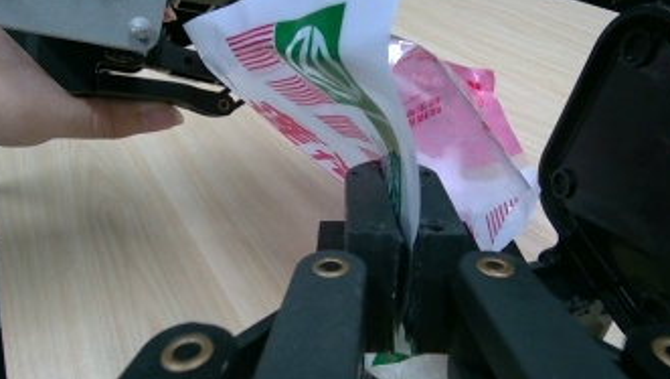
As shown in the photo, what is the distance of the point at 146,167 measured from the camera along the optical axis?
33.3 centimetres

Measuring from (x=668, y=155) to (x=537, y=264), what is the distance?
56 millimetres

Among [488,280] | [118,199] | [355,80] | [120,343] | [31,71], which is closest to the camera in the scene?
[488,280]

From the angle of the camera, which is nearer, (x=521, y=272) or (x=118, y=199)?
(x=521, y=272)

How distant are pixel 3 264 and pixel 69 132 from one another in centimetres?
14.7

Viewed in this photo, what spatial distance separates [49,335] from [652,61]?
0.942 feet

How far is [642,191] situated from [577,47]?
0.363 metres

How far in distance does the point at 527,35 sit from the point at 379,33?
1.384 feet

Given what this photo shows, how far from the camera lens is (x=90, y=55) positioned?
0.158 m

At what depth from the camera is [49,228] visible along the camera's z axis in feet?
0.970

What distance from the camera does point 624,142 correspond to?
4.64 inches

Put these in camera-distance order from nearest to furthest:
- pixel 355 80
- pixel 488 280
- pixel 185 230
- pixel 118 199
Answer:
pixel 488 280
pixel 355 80
pixel 185 230
pixel 118 199

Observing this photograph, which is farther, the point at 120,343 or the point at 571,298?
the point at 120,343

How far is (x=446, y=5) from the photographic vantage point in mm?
507

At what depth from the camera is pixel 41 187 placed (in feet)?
1.072

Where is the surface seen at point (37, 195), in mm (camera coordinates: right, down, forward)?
(-213, 4, 321)

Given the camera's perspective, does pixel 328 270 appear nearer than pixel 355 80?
Yes

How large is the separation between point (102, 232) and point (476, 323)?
0.282 m

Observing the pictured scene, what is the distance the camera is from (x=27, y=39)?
0.149 meters

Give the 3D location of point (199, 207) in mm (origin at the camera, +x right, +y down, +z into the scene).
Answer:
(-90, 12, 298)

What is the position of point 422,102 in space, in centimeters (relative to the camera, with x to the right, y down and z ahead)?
(3.1, -3.1, 15.2)

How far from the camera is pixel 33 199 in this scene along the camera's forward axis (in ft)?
1.042

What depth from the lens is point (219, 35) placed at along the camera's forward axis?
0.120 meters
